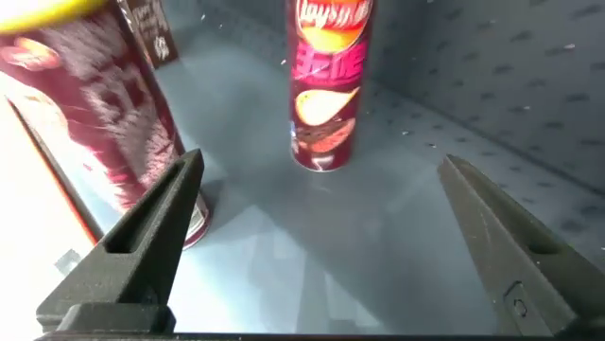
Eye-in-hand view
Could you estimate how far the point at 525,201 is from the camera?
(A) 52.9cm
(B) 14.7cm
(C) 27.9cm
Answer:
C
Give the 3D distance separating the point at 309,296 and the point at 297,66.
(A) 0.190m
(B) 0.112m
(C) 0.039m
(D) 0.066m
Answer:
A
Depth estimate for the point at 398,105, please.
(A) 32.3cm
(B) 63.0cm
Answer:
A
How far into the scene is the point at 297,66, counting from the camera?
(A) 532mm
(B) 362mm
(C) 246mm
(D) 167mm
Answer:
C
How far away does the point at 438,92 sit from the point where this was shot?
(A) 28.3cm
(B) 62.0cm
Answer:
A
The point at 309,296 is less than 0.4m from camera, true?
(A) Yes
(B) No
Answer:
A
